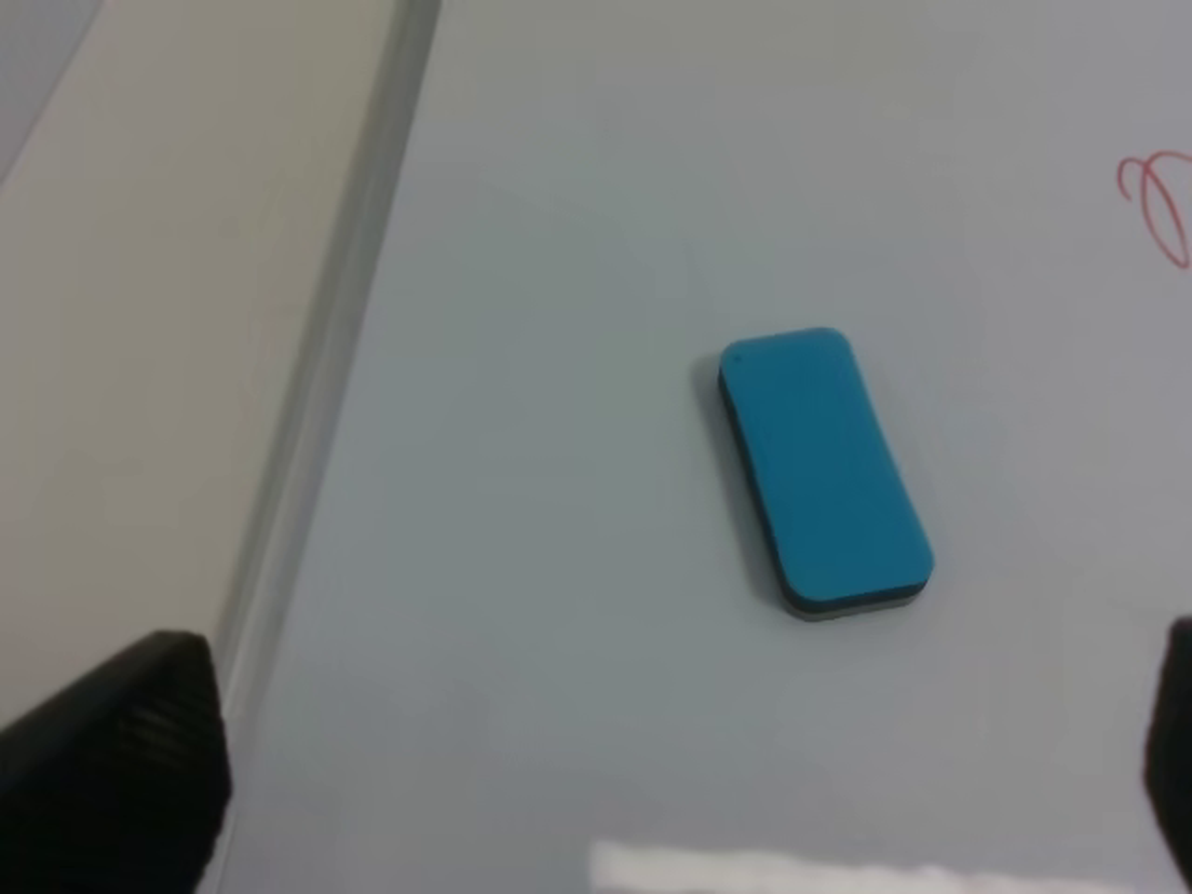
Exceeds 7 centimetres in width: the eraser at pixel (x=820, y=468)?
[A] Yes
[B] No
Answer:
B
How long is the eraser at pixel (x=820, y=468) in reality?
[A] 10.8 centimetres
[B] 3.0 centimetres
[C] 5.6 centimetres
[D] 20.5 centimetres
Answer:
A
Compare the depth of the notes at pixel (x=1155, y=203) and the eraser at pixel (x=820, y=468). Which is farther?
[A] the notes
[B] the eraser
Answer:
A
